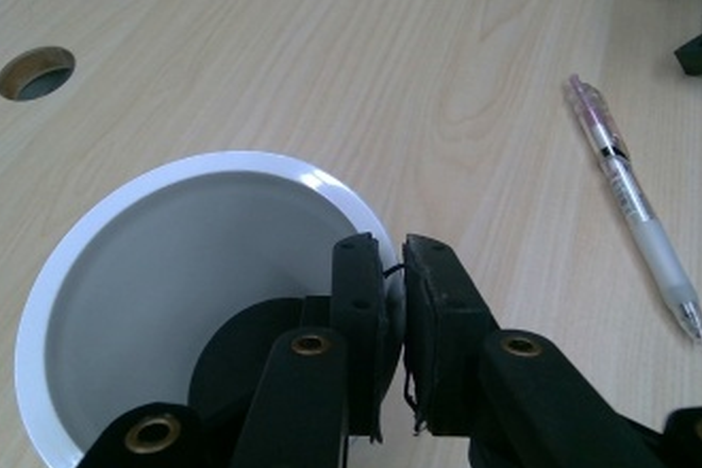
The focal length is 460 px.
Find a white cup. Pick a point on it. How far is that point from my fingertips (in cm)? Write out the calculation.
Where the fingertips would meet: at (388, 281), depth ≈ 11.4 cm
White cup: at (111, 273), depth ≈ 10.2 cm
Ahead = object depth − fingertip depth = 10.2 − 11.4 = -1.2 cm
Right of the fingertips ≈ -6.2 cm
Down from the fingertips ≈ -0.3 cm
Total distance = √(ahead² + right² + down²) = √((-1.2)² + (-6.2)² + (-0.3)²) = 6.3 cm
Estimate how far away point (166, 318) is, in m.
0.137
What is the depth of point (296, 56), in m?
0.282
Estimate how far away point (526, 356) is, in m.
0.068
